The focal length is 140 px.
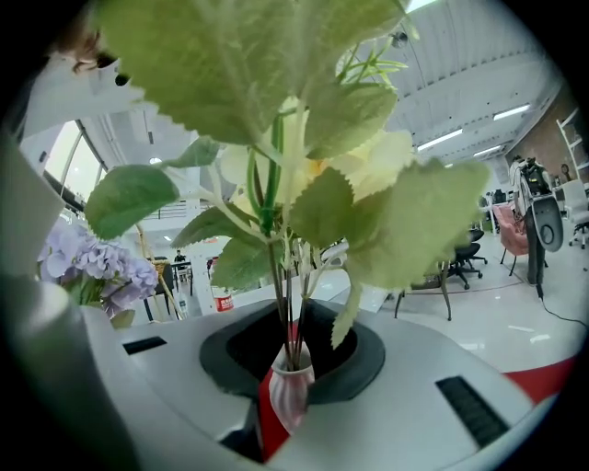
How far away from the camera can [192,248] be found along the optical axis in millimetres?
412

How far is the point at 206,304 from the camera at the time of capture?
0.40m

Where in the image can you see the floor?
(515, 314)

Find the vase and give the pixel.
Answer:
(290, 391)

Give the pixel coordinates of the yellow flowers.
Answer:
(385,162)
